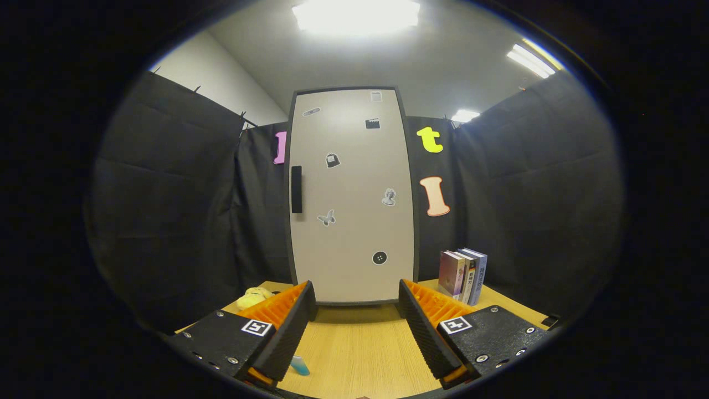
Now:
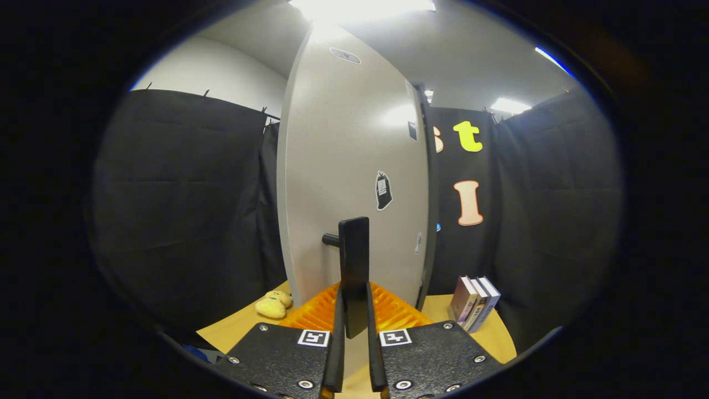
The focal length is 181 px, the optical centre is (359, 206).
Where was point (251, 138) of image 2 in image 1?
[229, 140]
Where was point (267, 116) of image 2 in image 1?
[244, 121]
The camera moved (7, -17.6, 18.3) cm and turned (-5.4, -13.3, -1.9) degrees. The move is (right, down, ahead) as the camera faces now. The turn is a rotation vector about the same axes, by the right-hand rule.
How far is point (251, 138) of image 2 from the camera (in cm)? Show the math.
Same point in image 1: (229, 140)
Lens distortion: too large to triangulate
Depth ≈ 108.2 cm
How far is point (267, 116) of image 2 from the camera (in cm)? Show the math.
Same point in image 1: (244, 121)
Lens distortion: too large to triangulate
Depth ≈ 122.1 cm
